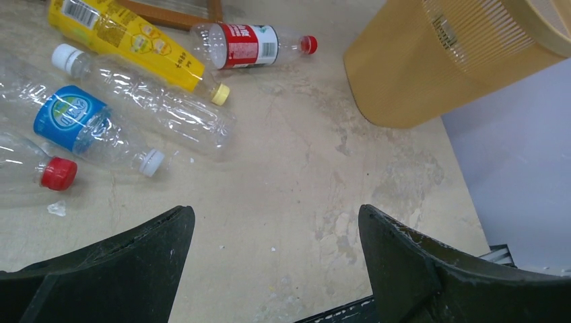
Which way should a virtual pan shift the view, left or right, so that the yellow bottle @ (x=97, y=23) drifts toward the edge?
Right
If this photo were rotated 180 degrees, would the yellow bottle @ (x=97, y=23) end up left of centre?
No
